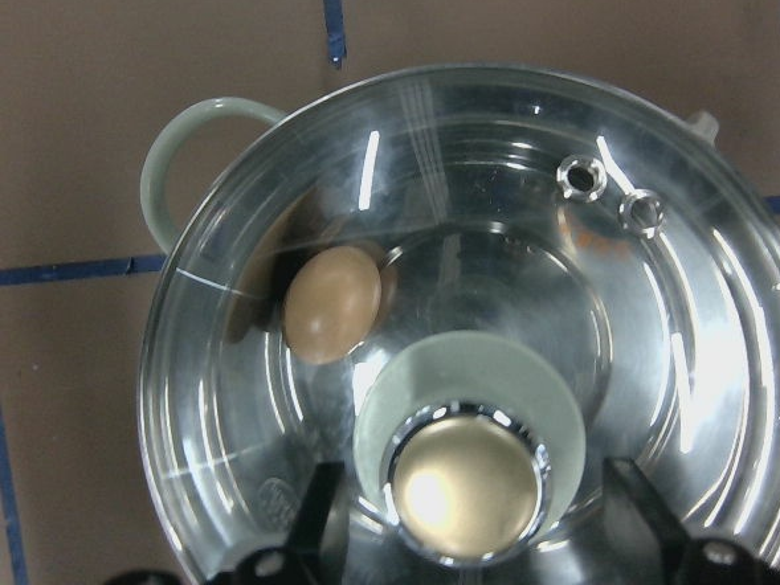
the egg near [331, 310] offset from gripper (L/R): 6 cm to the left
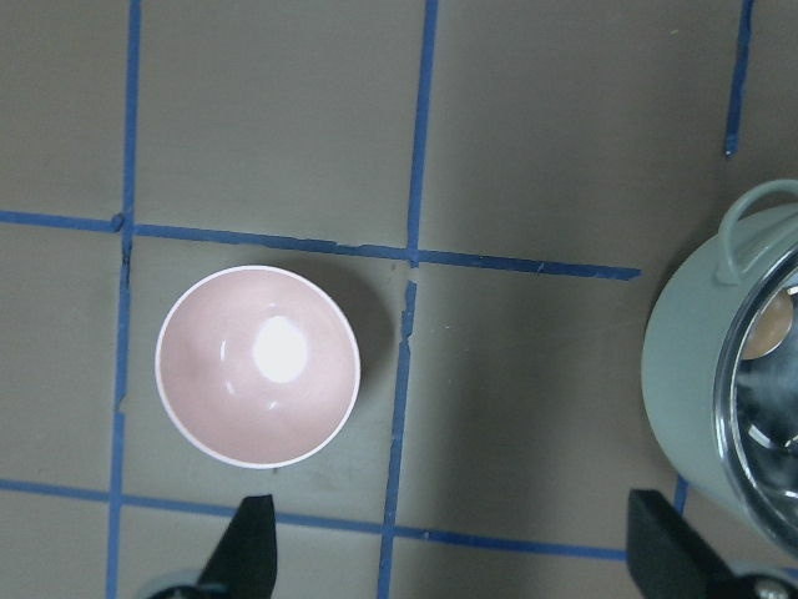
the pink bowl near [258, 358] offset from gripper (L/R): 13 cm to the left
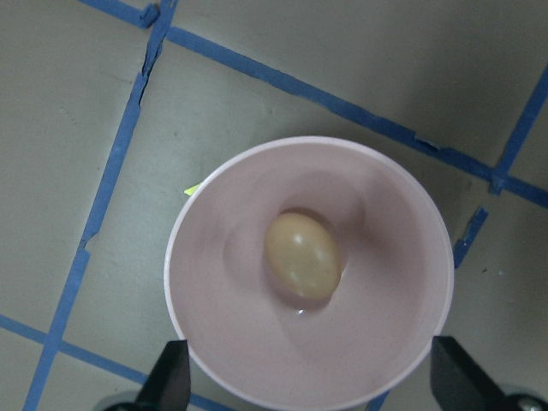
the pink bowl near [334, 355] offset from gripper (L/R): 2 cm to the right
